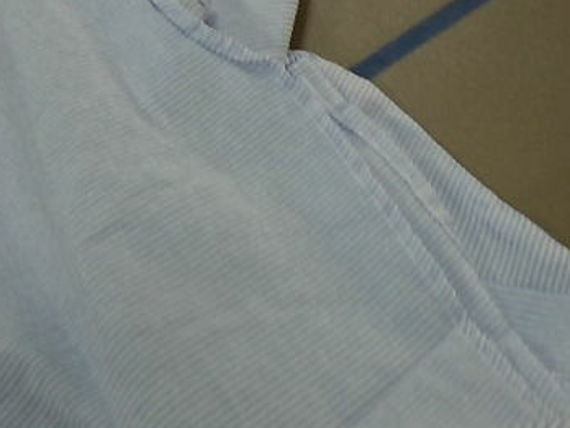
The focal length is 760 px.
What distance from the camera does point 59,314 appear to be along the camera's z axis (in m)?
0.299

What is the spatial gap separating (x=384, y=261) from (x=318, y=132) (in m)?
0.058

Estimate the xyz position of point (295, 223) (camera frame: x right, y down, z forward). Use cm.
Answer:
(0.4, 0.4, 28.7)

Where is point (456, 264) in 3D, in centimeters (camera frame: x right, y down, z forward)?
(6.1, 1.8, 26.7)

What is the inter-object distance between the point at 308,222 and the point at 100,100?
4.14 inches

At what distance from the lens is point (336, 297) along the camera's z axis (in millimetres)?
275

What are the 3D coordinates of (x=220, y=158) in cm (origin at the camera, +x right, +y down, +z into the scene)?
(-2.5, -2.2, 30.3)

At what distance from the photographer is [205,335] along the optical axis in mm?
275

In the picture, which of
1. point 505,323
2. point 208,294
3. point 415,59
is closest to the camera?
point 505,323

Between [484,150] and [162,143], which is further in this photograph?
[162,143]

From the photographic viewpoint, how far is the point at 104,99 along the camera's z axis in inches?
12.70

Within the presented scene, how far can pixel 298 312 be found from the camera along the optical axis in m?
0.273

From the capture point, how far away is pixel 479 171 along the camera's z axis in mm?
284

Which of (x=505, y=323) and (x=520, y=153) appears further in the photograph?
(x=520, y=153)

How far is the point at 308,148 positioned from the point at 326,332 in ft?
0.234

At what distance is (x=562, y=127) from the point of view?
11.05 inches

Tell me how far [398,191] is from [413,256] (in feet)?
0.084

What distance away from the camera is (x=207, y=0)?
0.337 metres

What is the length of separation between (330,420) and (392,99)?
5.02 inches

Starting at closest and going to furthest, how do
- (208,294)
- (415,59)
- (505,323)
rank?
1. (505,323)
2. (208,294)
3. (415,59)

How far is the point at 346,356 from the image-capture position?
0.265 meters

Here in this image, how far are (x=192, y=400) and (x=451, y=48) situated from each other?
16.8 centimetres

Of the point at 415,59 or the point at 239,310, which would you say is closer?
the point at 239,310
